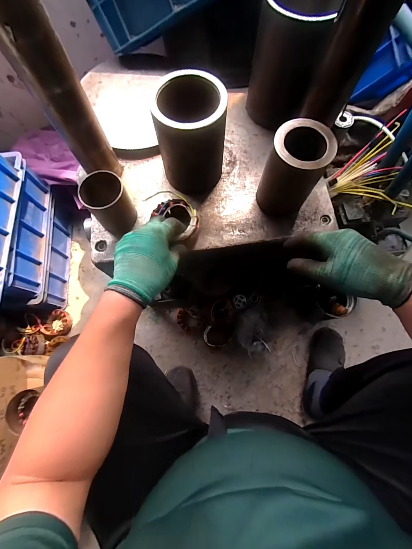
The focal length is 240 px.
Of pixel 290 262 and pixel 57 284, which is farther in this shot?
pixel 57 284

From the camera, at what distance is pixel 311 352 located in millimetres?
793

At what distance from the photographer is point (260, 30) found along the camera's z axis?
40.5 centimetres

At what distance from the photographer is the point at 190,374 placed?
2.513ft

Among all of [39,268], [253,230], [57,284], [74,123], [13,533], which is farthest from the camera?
[57,284]

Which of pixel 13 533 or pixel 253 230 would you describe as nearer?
pixel 13 533

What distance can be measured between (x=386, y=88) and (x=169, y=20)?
0.500 m

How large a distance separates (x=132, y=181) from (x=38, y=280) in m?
0.466

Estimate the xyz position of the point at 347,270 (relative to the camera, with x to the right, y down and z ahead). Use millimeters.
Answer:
(173, -6, 300)

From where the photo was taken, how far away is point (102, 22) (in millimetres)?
490

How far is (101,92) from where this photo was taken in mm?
526

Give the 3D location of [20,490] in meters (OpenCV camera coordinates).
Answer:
(-0.203, 0.235, 0.266)

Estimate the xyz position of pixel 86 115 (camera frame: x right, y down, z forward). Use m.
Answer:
(-0.177, -0.236, 0.362)

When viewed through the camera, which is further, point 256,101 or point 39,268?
point 39,268

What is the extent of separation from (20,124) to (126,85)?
0.722 metres

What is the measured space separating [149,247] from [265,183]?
0.232 meters

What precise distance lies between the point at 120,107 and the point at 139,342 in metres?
0.676

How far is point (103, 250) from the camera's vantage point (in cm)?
44.6

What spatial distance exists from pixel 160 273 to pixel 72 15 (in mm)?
865

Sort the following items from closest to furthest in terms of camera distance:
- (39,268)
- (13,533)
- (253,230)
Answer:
(13,533) → (253,230) → (39,268)

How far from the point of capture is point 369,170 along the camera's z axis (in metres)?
0.524

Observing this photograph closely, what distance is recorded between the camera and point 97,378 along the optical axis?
31.3cm

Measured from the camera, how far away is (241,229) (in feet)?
1.493
